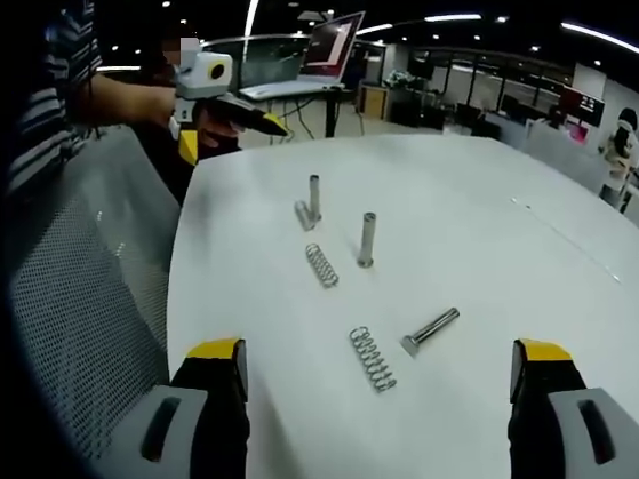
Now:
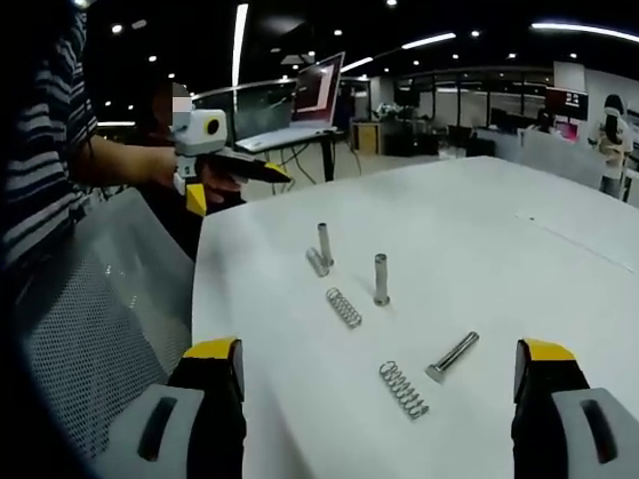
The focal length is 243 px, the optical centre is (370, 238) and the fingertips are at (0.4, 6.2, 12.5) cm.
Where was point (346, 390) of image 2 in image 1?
[314, 352]
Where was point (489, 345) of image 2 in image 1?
[469, 325]
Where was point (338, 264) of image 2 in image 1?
[326, 220]
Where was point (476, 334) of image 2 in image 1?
[456, 310]
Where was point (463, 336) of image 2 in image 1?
[443, 311]
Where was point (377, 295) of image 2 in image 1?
[361, 256]
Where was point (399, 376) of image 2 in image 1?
[370, 344]
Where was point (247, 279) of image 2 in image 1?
[231, 226]
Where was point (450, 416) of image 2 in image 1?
[420, 393]
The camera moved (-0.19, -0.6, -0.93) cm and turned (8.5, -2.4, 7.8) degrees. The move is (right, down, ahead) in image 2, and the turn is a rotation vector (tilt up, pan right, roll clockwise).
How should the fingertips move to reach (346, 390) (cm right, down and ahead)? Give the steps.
Same point in image 1: (314, 352)
Lens distortion: too large to triangulate
Depth by eye ≈ 16.3 cm
Right of the camera ≈ -1.9 cm
Down from the camera ≈ 11.9 cm
From the fingertips = (right, down, depth) − fingertips = (-1.9, 11.9, 16.3) − (0.4, 6.2, 12.5) = (-2.3, 5.7, 3.8) cm
Between the fingers? no
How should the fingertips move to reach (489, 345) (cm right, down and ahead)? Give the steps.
Same point in image 1: (469, 325)
Lens distortion: too large to triangulate
Depth by eye ≈ 18.9 cm
Right of the camera ≈ 11.0 cm
Down from the camera ≈ 9.9 cm
From the fingertips = (right, down, depth) − fingertips = (11.0, 9.9, 18.9) − (0.4, 6.2, 12.5) = (10.6, 3.7, 6.4) cm
Between the fingers? no
